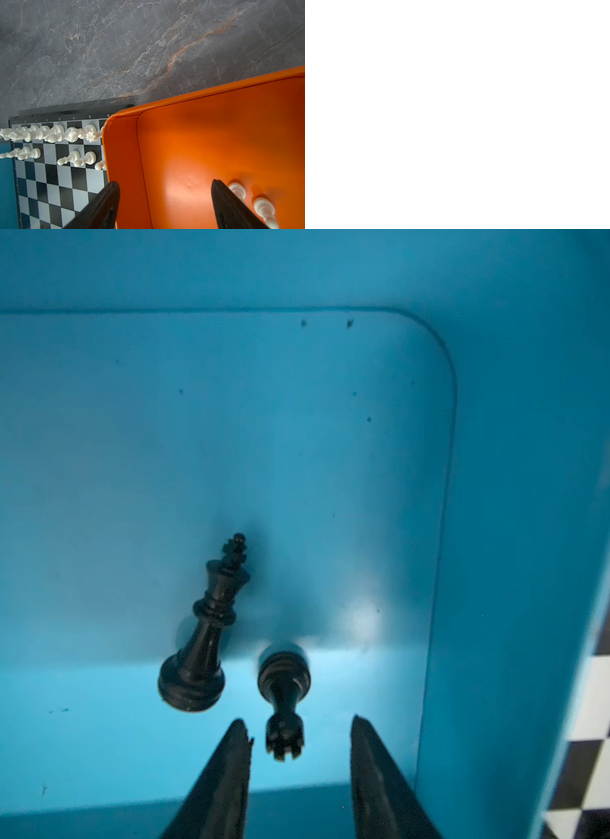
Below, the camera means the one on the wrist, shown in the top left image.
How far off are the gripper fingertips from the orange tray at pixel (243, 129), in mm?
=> 90 millimeters
